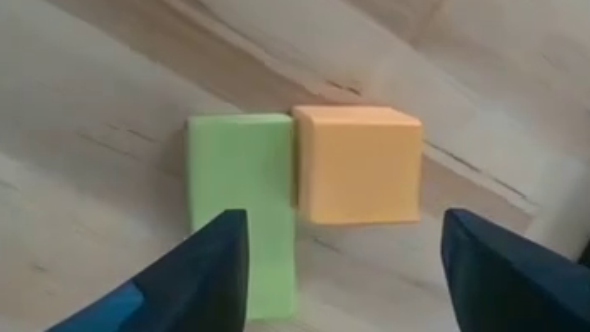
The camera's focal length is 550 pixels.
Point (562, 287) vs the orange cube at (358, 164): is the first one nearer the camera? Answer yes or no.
Yes
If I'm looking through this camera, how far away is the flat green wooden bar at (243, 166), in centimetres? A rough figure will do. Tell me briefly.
The flat green wooden bar at (243, 166) has a depth from the camera of 16 centimetres.
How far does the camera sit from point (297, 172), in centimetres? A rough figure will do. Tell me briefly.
The distance from the camera to point (297, 172) is 16 centimetres.
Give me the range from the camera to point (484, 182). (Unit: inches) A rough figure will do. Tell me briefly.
From where the picture was taken, point (484, 182) is about 8 inches away.
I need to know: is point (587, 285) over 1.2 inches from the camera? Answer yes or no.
Yes
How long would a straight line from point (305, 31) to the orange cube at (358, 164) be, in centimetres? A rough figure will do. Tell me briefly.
The distance from point (305, 31) to the orange cube at (358, 164) is 5 centimetres.
